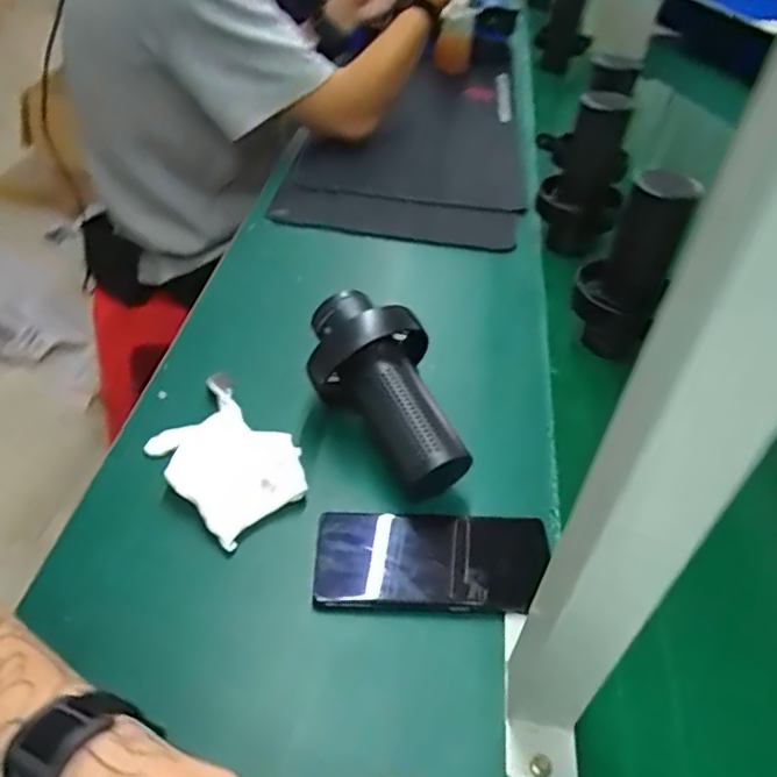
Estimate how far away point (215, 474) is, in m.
0.508
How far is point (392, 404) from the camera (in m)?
0.487
